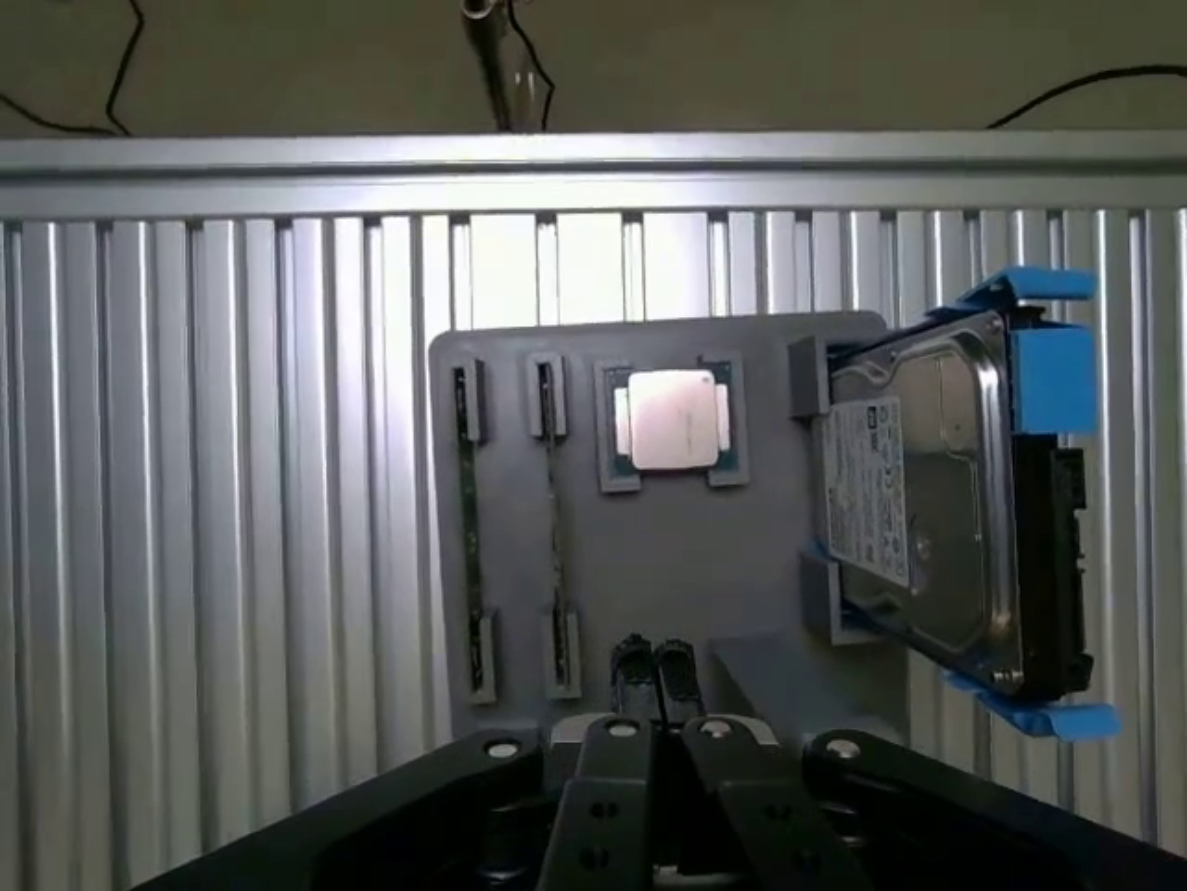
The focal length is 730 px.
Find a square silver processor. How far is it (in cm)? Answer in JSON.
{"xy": [670, 413], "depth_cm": 31.2}
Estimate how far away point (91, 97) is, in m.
1.11
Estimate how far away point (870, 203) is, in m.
0.34
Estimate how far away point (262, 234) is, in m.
0.33
